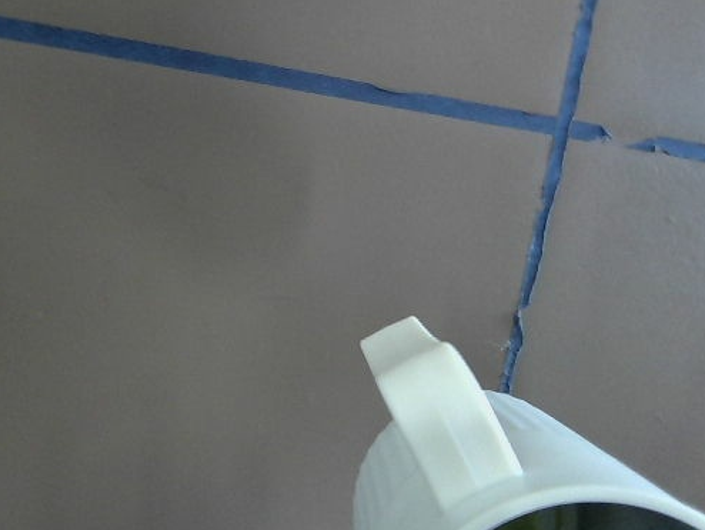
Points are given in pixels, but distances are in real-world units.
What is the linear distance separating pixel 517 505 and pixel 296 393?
9.63 inches

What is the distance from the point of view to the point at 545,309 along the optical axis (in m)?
0.388

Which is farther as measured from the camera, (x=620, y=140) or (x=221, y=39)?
(x=620, y=140)

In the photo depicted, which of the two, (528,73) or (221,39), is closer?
(221,39)

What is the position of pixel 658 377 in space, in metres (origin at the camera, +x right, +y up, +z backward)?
(0.187, -0.069, -0.413)

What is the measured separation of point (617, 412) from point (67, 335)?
0.320 m

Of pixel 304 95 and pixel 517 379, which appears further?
pixel 517 379

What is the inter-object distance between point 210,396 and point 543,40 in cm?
26.0

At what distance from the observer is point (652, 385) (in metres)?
0.413

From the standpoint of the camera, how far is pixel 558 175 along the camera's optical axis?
374 millimetres

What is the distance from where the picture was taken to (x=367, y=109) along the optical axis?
344 mm

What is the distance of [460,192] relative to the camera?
364 millimetres

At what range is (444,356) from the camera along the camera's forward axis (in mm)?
141

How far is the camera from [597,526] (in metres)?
0.181

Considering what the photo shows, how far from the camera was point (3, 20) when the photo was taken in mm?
300

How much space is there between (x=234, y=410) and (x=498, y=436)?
0.245 m

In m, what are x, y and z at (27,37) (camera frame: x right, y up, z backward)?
(-0.151, 0.106, -0.304)

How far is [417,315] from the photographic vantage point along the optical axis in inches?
14.61

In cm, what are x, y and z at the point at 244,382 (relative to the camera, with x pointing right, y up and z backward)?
(-5.8, -6.3, -35.6)

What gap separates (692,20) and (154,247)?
1.044ft

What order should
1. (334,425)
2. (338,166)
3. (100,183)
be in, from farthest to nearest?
1. (334,425)
2. (338,166)
3. (100,183)

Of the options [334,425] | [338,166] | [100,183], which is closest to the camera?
[100,183]

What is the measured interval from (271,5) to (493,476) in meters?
0.264
